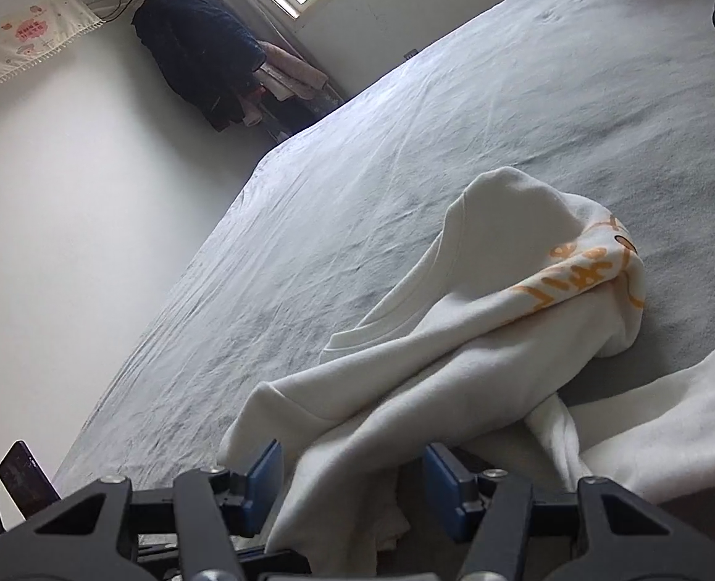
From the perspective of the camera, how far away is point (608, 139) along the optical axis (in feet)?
1.113

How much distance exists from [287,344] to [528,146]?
1.087 ft

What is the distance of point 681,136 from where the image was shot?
10.60 inches

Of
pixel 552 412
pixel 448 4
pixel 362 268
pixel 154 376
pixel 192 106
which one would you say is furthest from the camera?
pixel 192 106

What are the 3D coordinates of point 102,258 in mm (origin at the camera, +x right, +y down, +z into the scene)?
(-1126, -167, 1816)

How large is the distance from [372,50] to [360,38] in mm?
98

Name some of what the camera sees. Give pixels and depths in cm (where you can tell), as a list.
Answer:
- grey bed sheet [346,177]
- crumpled white sweatshirt [469,324]: 17.9 cm

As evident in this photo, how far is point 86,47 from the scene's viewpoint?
200.3cm

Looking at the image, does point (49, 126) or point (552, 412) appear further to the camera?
point (49, 126)

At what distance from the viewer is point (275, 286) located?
2.191ft

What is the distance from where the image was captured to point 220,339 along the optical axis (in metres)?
0.690

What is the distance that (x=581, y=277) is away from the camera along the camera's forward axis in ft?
0.556

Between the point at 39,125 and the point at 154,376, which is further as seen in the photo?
the point at 39,125

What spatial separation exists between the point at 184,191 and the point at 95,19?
3.920 ft

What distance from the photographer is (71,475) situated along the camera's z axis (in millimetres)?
867

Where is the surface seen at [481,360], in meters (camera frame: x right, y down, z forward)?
(0.046, 0.026, 0.165)

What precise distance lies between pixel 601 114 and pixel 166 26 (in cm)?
254.7

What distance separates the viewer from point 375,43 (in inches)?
90.54
